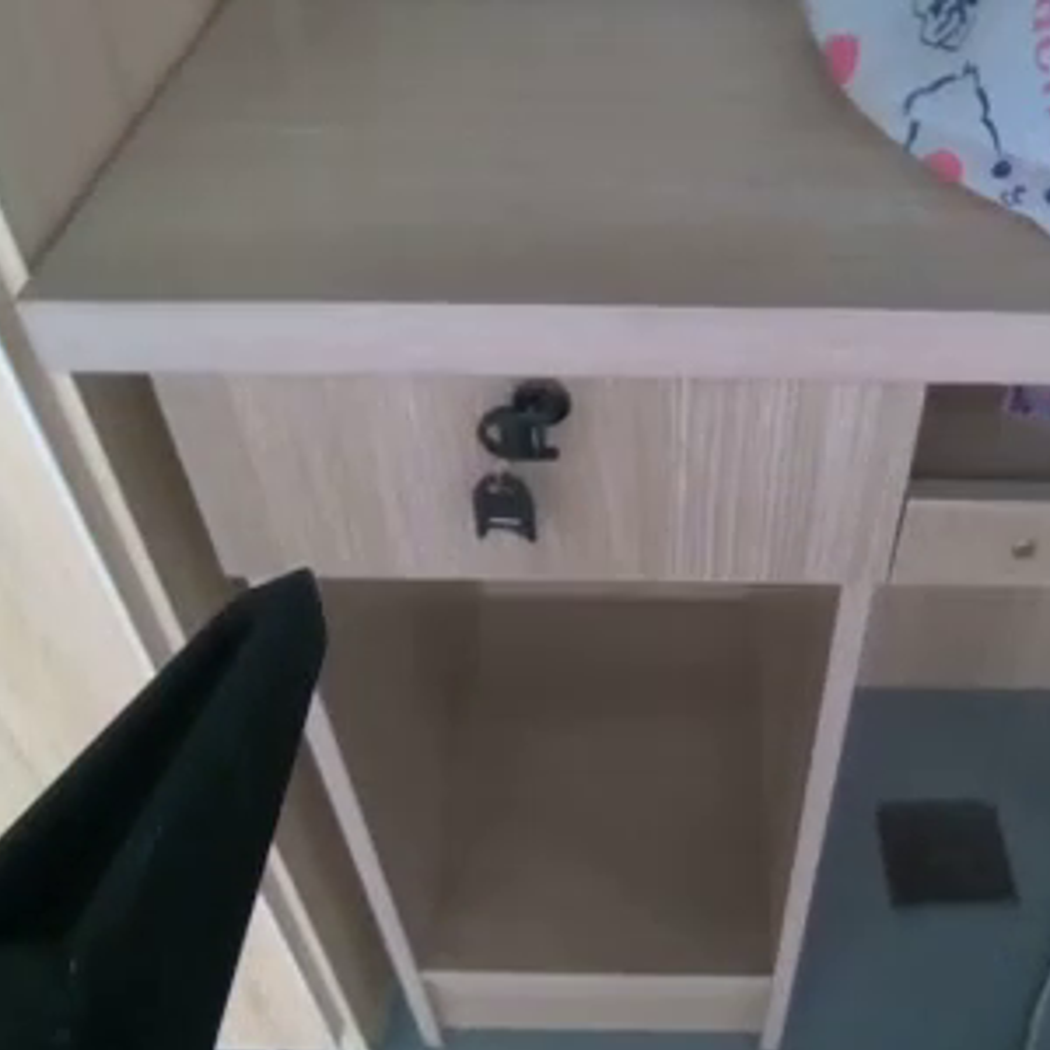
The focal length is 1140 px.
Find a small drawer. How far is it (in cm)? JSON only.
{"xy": [715, 477], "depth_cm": 42.6}
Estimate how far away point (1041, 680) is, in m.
1.039
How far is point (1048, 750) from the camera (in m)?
1.004
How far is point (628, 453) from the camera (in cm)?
41.7
